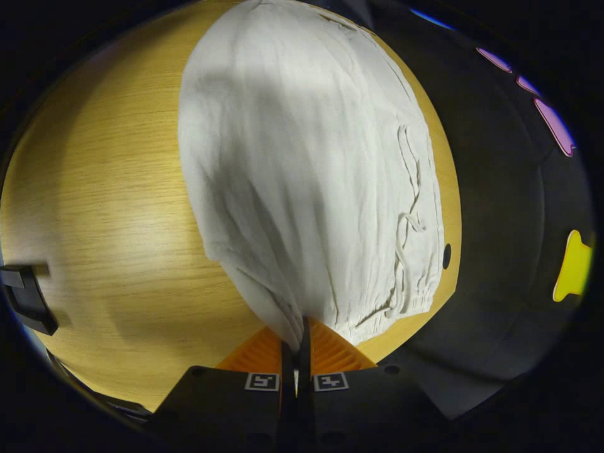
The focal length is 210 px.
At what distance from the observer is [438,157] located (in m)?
0.307

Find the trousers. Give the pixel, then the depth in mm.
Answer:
(300, 163), 135 mm

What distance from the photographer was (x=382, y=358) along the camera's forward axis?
0.682 feet

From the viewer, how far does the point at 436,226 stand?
0.258 m

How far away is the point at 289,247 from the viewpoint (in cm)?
12.8

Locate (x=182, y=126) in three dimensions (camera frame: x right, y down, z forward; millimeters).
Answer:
(-72, -71, 92)

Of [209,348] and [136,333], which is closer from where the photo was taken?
[136,333]

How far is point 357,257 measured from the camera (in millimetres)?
161

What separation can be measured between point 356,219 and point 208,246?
11.5 cm

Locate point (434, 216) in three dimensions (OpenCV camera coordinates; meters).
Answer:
(0.200, -0.018, 0.255)

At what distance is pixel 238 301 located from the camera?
0.115 m

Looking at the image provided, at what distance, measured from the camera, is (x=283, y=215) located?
0.127 metres

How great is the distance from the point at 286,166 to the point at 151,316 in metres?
0.140

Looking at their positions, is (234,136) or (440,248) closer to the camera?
(234,136)

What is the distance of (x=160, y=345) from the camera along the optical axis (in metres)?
0.083

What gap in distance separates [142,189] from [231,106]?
3.28 inches

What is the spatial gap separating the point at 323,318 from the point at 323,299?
19mm

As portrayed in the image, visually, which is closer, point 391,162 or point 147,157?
point 147,157
